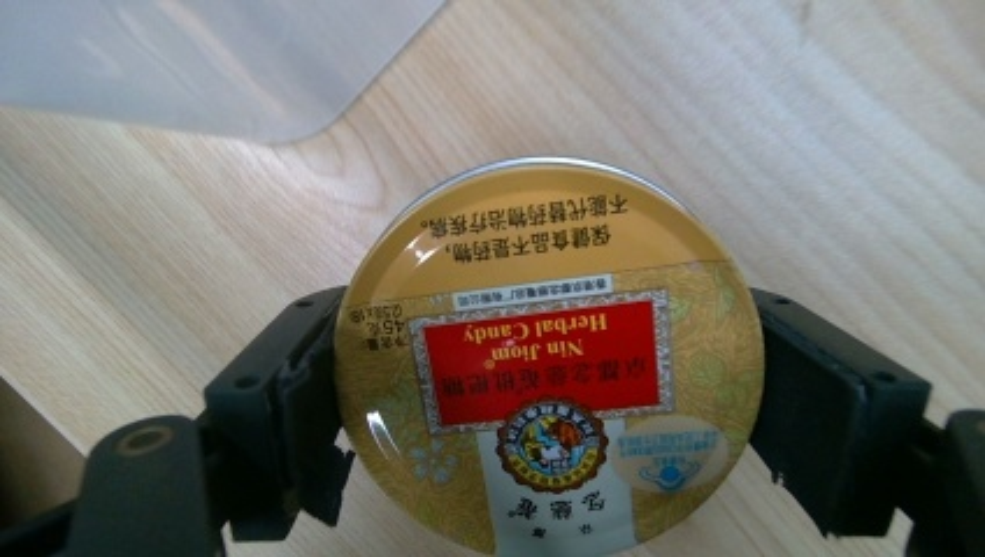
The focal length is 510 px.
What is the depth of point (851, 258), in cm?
12.0
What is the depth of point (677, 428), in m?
0.071
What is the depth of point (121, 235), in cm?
13.6
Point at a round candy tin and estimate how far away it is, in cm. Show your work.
Location: (549, 342)
Edge pixels: (338, 356), (760, 356)
Apparent span = 760 - 338 = 422 px
True span ~ 6.0 cm
Distance from the camera = focal length * true span / apparent span = 510 * 6.0 / 422 = 7.3 cm
